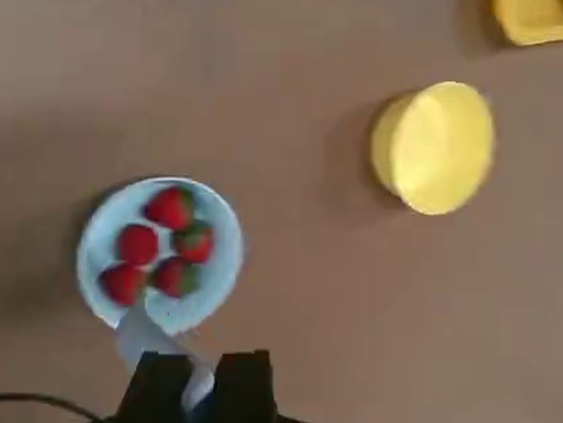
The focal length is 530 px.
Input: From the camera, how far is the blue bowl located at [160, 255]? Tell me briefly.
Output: The blue bowl located at [160, 255] lies at roughly 16.0 in from the camera.
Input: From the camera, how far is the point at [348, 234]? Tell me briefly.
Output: The point at [348, 234] lies at roughly 20.2 in from the camera.
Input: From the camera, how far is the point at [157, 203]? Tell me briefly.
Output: The point at [157, 203] lies at roughly 15.0 in from the camera.
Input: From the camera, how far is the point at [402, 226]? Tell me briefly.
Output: The point at [402, 226] lies at roughly 21.5 in from the camera.
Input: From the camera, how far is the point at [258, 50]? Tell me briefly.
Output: The point at [258, 50] lies at roughly 16.6 in from the camera.
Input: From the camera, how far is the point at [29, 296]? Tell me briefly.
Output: The point at [29, 296] lies at roughly 14.8 in from the camera.
